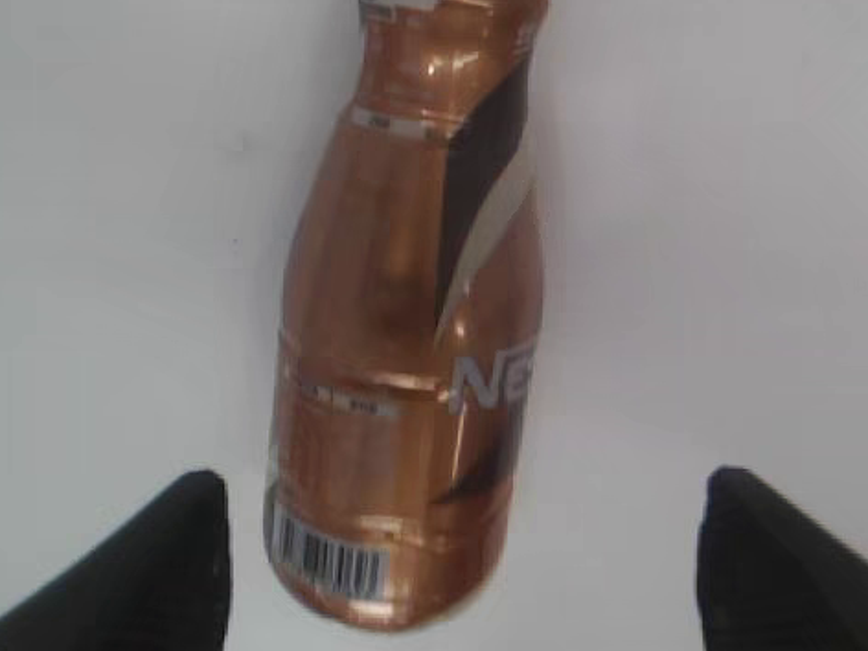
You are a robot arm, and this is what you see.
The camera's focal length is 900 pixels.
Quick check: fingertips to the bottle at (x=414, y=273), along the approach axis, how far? ~2.4 in
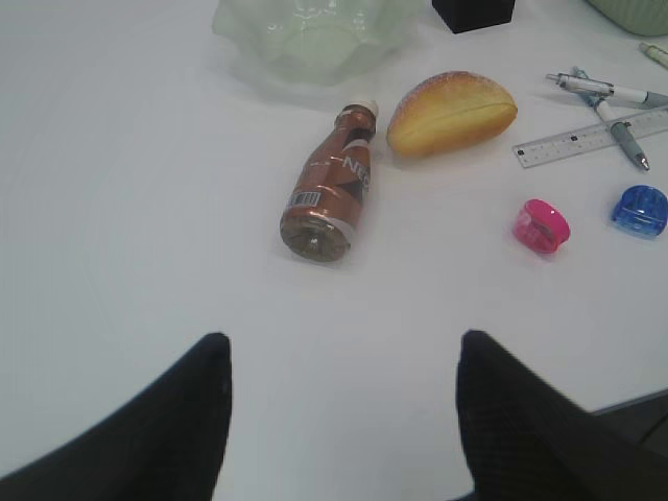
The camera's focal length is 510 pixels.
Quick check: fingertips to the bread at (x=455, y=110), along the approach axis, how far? ~13.6 in
